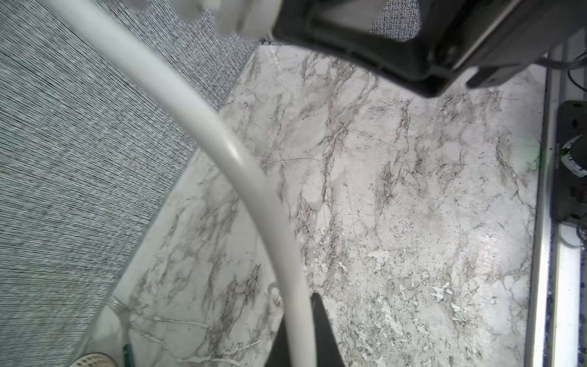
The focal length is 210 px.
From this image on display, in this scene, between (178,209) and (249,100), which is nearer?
(178,209)

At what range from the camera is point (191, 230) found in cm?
45.6

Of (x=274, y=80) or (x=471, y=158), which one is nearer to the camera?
(x=471, y=158)

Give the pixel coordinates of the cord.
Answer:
[222, 143]

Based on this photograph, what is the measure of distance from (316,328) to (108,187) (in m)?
0.562

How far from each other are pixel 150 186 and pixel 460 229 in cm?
65.0

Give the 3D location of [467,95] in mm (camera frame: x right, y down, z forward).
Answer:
(320, -164, 394)

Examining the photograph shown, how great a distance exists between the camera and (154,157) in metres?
0.501

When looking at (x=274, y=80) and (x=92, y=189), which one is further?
(x=274, y=80)

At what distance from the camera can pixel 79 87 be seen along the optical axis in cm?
37.1

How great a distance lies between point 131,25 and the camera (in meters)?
0.411

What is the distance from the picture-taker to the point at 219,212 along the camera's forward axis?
17.83 inches

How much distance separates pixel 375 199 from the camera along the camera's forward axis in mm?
369

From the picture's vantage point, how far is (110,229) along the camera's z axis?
0.461 m

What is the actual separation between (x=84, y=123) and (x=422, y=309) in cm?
65.2

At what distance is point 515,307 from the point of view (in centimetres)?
26.7

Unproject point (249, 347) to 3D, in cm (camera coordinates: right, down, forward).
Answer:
(-8.3, 24.7, 33.6)

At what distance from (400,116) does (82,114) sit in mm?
612
